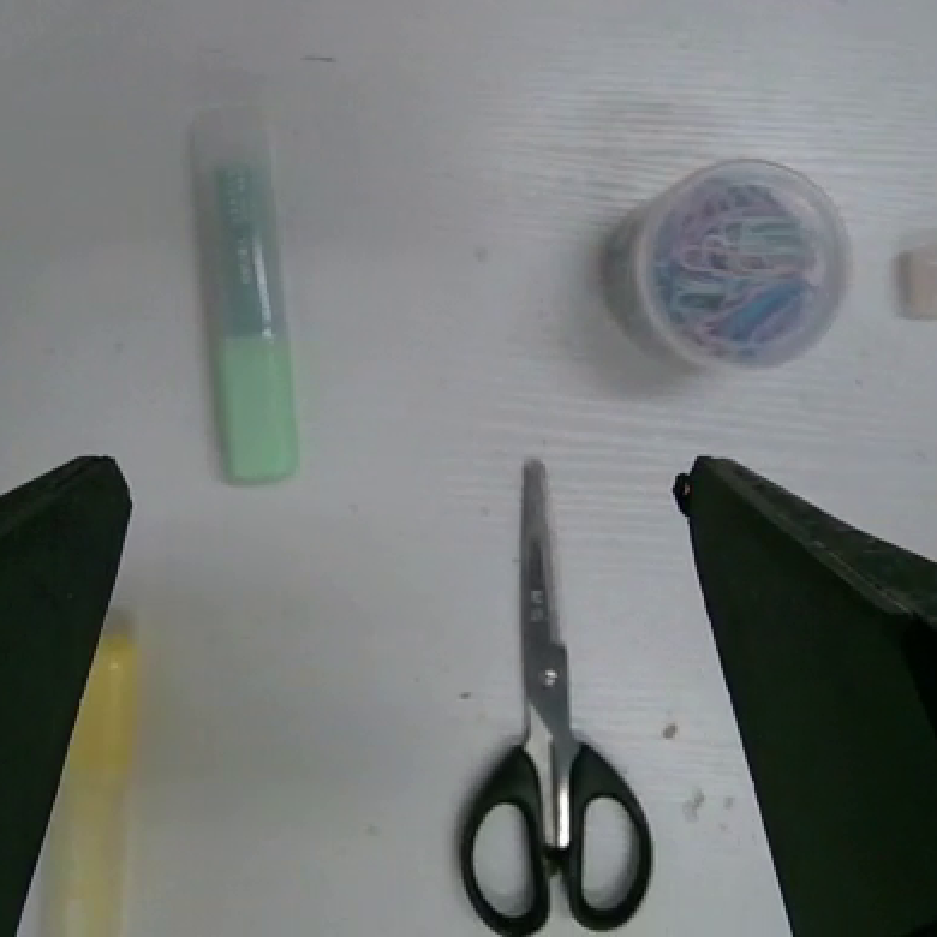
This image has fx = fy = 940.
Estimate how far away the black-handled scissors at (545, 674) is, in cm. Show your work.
Actual size ~ 13.7 cm
Opposite edges: (532, 462), (557, 870)
Size in the image = sqrt((557 - 532)**2 + (870 - 462)**2) = 409 px
Depth = focal length * actual size / size in the image = 940 * 13.7 / 409 = 31.5 cm
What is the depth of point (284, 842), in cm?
31.4
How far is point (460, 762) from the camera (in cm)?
31.4
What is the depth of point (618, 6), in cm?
30.6
